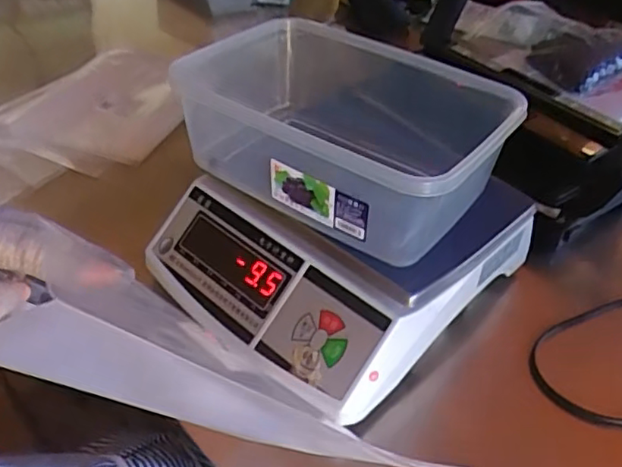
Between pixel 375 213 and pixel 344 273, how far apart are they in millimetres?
61

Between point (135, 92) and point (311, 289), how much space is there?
503 millimetres

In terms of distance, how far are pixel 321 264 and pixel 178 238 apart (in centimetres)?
15.6

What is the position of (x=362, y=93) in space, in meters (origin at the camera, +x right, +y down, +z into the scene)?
(0.073, -0.196, 0.843)

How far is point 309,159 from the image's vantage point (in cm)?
45.9

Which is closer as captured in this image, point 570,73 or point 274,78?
point 274,78

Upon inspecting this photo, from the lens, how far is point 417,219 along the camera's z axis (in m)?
0.507

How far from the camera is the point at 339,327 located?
0.487m

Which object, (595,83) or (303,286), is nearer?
(303,286)

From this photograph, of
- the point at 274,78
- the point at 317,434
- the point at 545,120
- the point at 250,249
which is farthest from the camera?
the point at 545,120

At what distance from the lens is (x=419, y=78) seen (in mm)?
598

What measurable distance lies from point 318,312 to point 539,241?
30.7 centimetres

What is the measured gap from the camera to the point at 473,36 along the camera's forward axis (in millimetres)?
1092

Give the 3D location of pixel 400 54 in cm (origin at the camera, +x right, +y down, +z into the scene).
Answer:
(8.5, -16.9, 56.9)

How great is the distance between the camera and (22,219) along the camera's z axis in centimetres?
31.4

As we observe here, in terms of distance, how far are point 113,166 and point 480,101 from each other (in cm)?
44.0

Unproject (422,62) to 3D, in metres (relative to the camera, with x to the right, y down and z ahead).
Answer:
(0.104, -0.160, 0.562)

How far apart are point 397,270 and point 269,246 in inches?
4.74

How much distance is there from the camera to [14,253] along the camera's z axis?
0.976ft

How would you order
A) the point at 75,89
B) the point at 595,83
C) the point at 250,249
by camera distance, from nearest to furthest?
the point at 250,249 < the point at 75,89 < the point at 595,83

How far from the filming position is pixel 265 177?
0.520 meters

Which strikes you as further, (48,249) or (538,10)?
(538,10)

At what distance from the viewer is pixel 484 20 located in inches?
45.06
